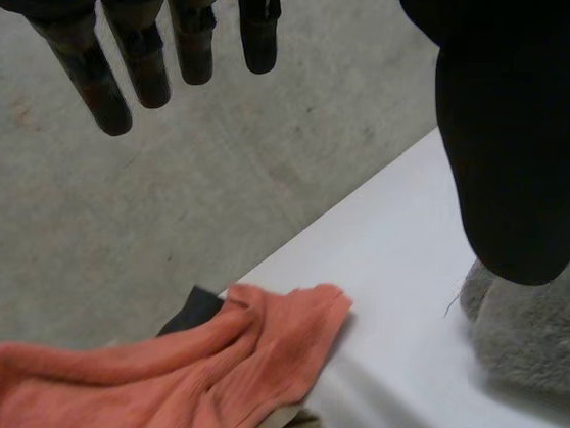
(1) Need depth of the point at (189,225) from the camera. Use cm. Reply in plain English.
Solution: From the viewpoint of this photo, the point at (189,225) is 66.1 cm away.
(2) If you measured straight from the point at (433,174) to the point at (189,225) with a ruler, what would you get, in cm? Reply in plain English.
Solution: A string stretched from the point at (433,174) to the point at (189,225) would measure 38.7 cm.
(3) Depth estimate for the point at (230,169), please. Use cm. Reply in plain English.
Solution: In camera coordinates, the point at (230,169) has a depth of 67.7 cm.
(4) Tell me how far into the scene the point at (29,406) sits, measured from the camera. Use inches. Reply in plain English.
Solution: The camera is separated from the point at (29,406) by 11.7 in.
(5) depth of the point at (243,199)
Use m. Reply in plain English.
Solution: In camera coordinates, the point at (243,199) has a depth of 0.687 m.
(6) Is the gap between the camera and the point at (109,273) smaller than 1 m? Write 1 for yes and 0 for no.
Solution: 1
